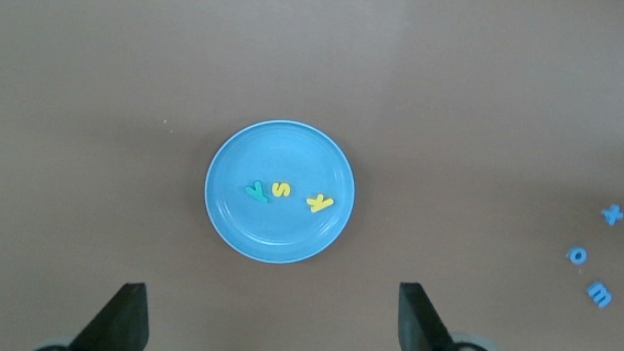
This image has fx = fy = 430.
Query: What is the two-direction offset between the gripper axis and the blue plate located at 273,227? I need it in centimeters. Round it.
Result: left: 3 centimeters and down: 11 centimeters
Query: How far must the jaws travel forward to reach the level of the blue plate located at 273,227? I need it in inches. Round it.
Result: 17 inches
